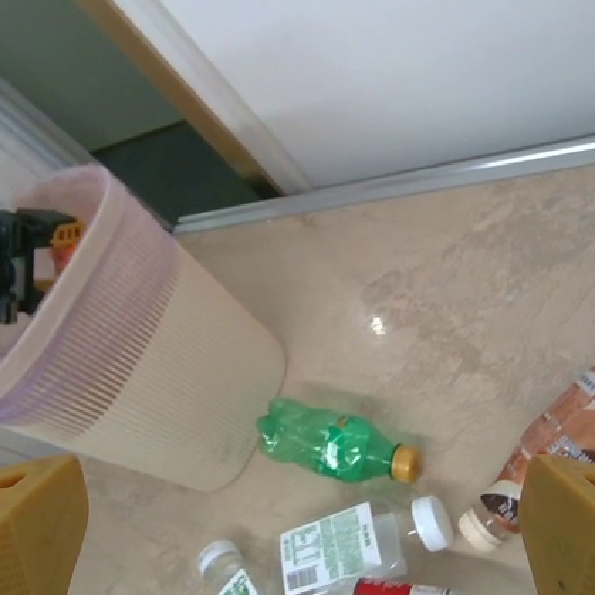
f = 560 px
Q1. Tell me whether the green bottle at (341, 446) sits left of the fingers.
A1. no

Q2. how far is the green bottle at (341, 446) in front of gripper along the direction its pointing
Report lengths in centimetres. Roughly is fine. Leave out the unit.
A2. 31

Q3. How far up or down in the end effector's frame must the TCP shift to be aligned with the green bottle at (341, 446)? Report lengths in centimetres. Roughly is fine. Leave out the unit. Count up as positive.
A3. -29

